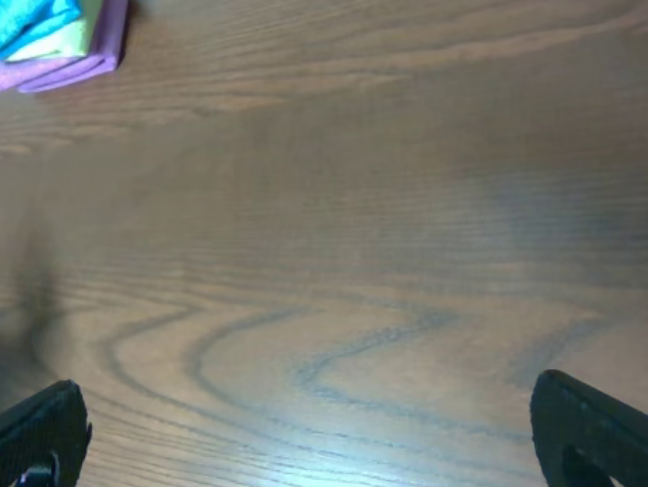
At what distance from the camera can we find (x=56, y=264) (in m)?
0.447

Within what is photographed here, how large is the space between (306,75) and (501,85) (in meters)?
0.155

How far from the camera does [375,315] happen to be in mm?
307

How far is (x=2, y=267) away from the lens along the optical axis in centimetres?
48.2

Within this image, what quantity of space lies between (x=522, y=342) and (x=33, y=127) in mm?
571

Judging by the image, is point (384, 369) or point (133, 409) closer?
point (384, 369)

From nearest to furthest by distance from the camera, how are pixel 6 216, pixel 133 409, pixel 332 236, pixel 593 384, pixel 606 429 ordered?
pixel 606 429
pixel 593 384
pixel 332 236
pixel 133 409
pixel 6 216

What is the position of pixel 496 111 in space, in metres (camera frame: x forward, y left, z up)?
(0.314, -0.115, 0.088)

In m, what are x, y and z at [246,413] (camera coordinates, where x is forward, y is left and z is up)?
(0.322, 0.056, -0.120)

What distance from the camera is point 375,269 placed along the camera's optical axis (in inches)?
12.43

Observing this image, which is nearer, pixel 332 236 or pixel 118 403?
pixel 332 236

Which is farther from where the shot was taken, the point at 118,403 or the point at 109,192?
the point at 109,192

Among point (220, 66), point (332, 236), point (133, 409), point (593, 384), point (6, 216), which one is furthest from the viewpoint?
point (6, 216)

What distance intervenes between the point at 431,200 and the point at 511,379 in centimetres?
12.1

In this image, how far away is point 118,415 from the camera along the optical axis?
0.365 m

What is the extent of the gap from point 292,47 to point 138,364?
0.302m

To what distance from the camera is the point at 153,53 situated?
0.480 metres

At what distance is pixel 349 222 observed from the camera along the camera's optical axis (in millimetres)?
333

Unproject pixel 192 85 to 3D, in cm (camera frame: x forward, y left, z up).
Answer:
(44.1, 12.9, 15.4)

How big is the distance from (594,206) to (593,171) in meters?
0.022

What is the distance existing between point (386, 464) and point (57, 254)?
1.225 ft

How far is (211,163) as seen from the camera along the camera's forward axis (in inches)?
15.82

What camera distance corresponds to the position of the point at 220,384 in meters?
0.337
